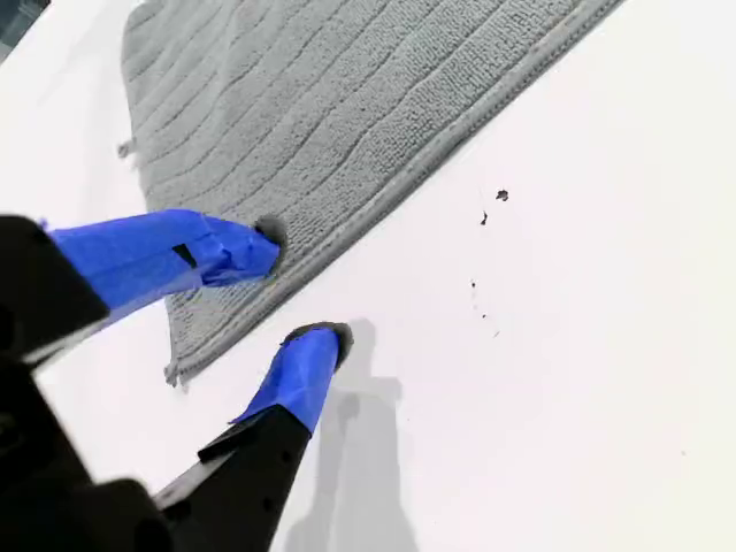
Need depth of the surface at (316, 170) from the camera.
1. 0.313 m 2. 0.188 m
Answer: 2
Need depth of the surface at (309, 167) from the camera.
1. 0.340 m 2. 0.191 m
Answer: 2
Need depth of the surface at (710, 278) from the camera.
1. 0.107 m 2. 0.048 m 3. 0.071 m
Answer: 1
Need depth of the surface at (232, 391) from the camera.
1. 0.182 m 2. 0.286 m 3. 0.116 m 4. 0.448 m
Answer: 1
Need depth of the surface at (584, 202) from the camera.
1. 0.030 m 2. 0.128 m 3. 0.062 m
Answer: 2
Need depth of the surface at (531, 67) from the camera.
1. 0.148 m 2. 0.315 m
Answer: 1
